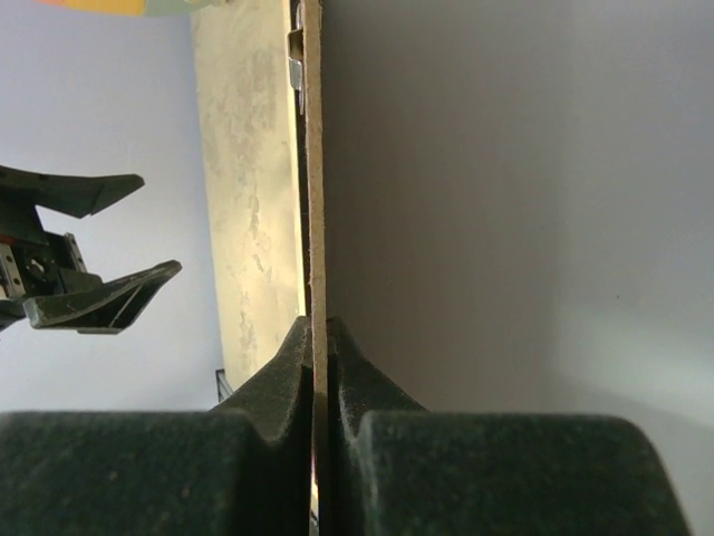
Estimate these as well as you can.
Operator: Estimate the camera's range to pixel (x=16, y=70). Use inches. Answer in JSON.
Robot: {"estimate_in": 27.4}
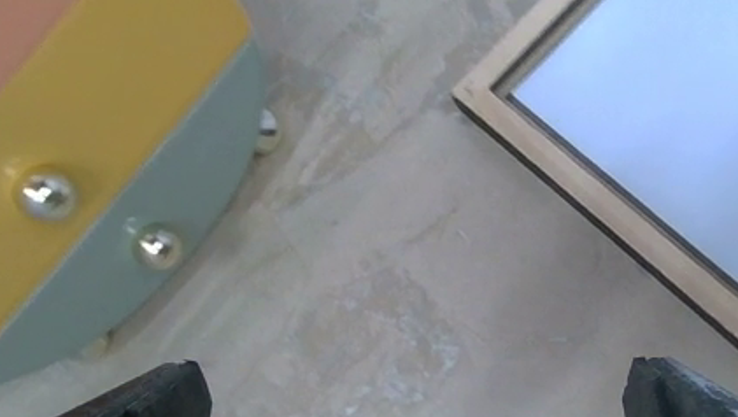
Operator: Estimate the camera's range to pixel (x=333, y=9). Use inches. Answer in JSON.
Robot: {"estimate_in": 18.3}
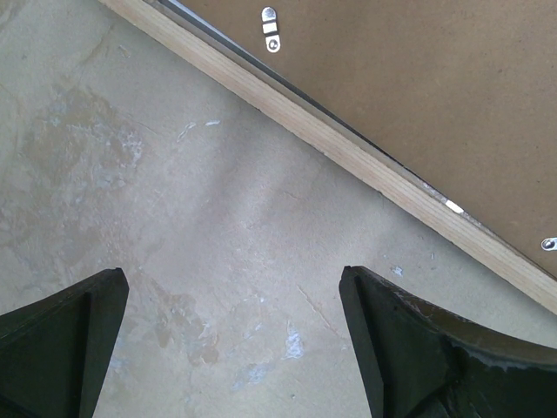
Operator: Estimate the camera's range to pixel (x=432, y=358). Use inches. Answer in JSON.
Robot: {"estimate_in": 3.3}
